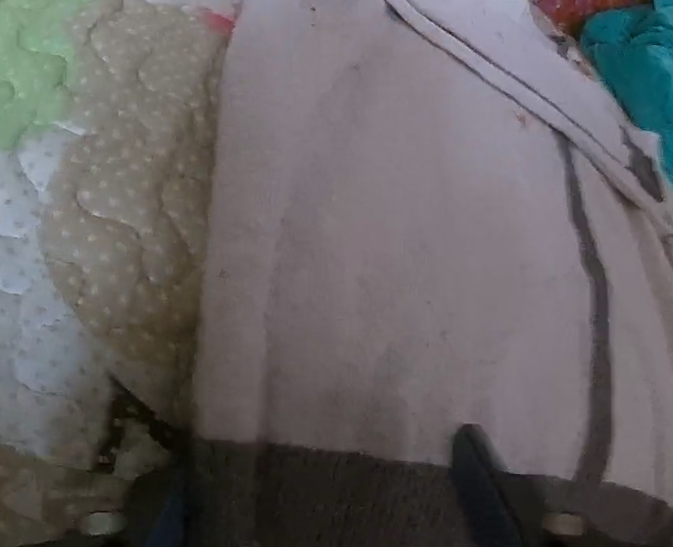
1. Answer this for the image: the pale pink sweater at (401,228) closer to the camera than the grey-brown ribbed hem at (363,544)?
no
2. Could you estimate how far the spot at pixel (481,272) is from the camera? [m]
It's roughly 0.173 m from the lens.
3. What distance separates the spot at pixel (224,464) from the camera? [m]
The spot at pixel (224,464) sits about 0.097 m away.
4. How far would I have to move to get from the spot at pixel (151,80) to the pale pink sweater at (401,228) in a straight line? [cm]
That's roughly 9.8 cm.
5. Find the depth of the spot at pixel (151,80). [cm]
13.0 cm from the camera.
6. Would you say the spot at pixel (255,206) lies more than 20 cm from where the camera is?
no
